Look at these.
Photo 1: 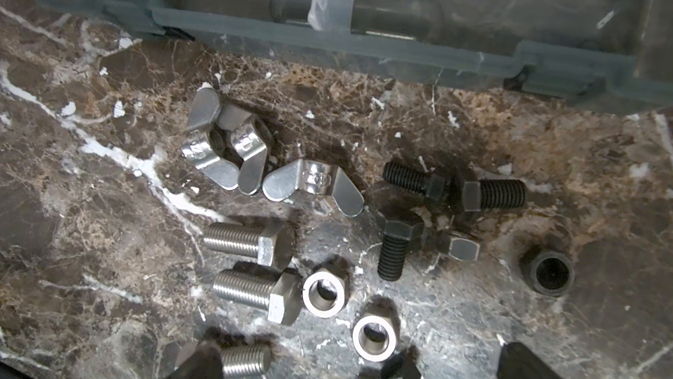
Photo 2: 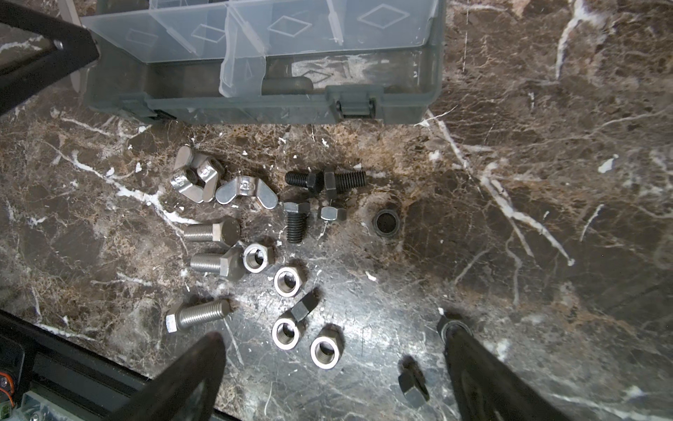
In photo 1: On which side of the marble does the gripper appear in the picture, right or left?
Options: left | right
right
